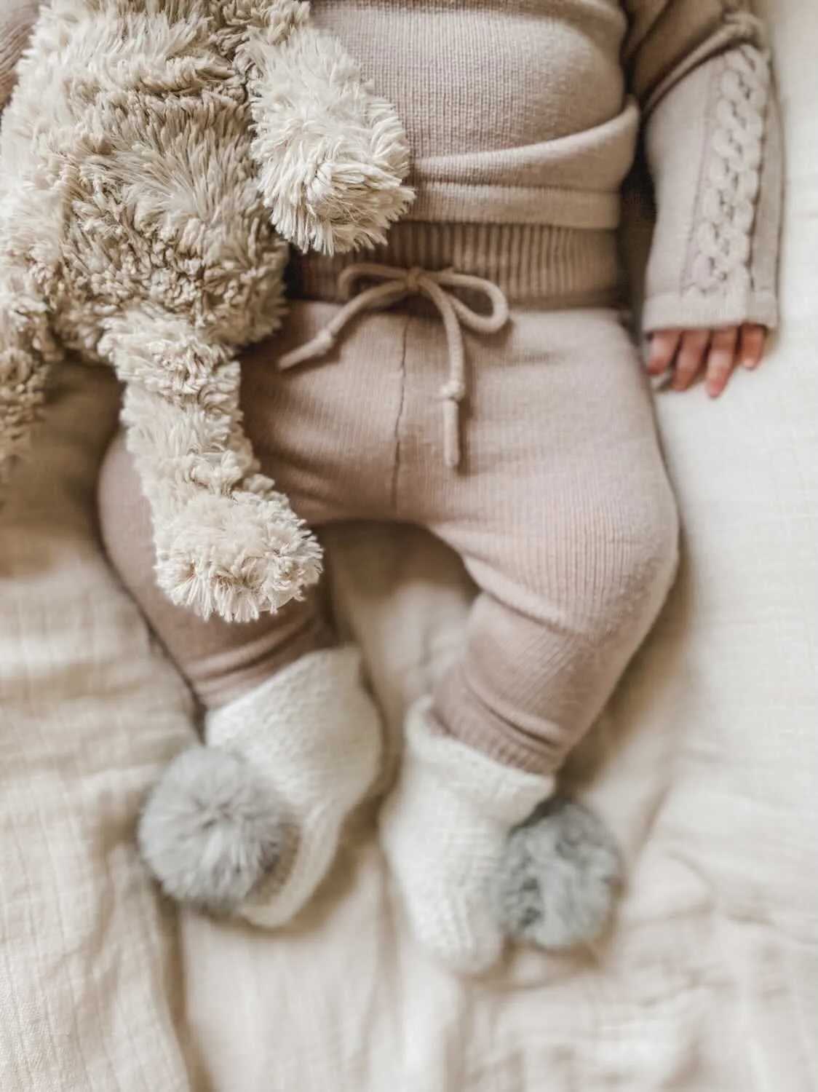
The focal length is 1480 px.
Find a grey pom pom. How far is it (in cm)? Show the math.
Position in the image: (213, 830)
Edges: (211, 749), (215, 913)
Size in the image = sqrt((215 - 211)^2 + (913 - 749)^2) = 164 px
Real size: about 5.7 cm
Depth = focal length * real size / size in the image = 1480 * 5.7 / 164 = 51.4 cm
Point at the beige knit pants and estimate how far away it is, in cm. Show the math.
Position in the image: (497, 509)
Edges: (139, 600), (650, 413)
Size in the image = sqrt((650 - 139)^2 + (600 - 413)^2) = 544 px
Real size: about 18.9 cm
Depth = focal length * real size / size in the image = 1480 * 18.9 / 544 = 51.4 cm
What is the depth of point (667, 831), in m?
0.545
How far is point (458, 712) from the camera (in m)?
0.528
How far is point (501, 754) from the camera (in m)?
0.520
